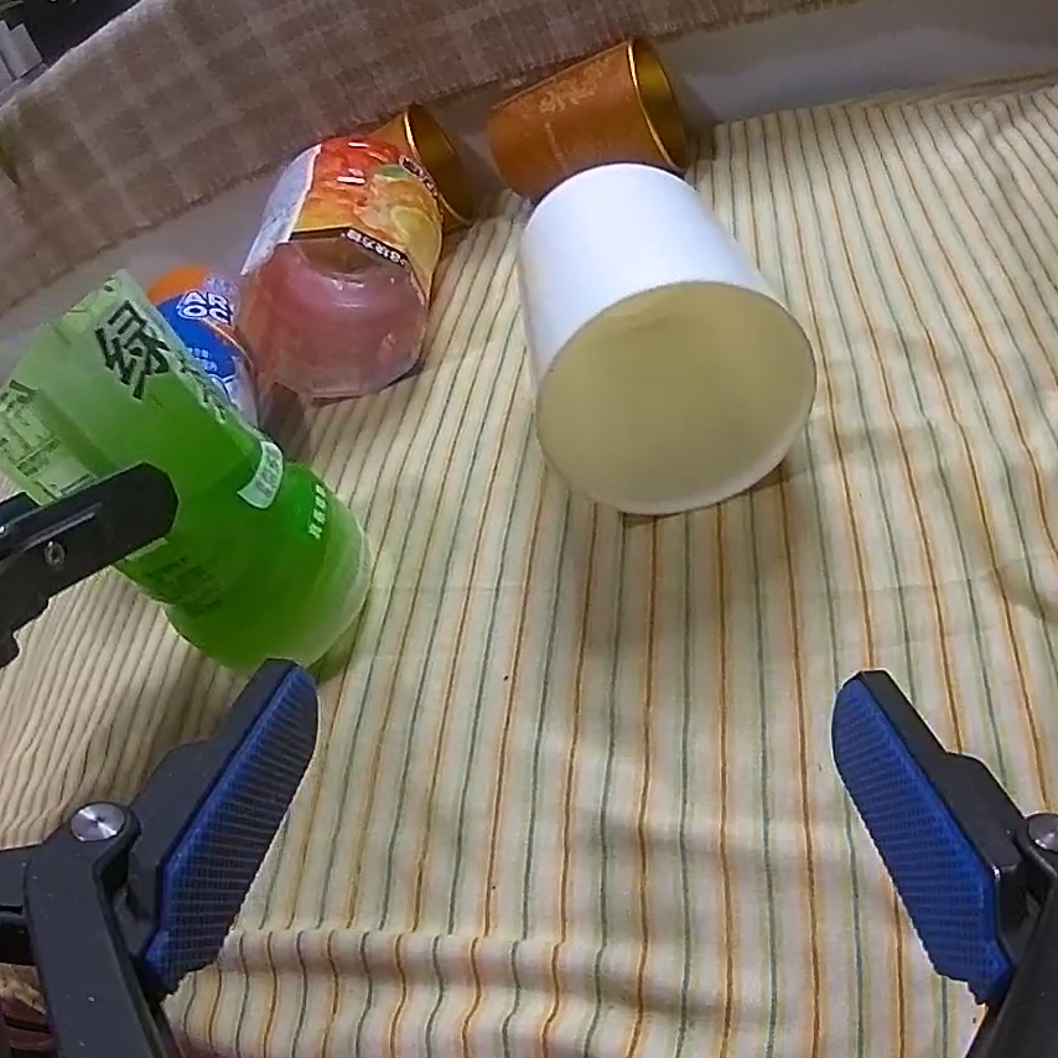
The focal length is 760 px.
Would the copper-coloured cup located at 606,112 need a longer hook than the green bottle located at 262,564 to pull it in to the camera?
yes
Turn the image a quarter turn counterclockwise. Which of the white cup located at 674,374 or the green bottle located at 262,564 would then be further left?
the white cup
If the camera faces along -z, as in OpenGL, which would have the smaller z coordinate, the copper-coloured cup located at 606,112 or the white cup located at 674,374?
the copper-coloured cup
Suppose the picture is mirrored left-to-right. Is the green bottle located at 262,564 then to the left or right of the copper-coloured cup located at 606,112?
right
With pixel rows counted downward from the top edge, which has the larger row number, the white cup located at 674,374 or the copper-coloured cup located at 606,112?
the white cup
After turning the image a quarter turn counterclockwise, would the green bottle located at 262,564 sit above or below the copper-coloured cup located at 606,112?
below
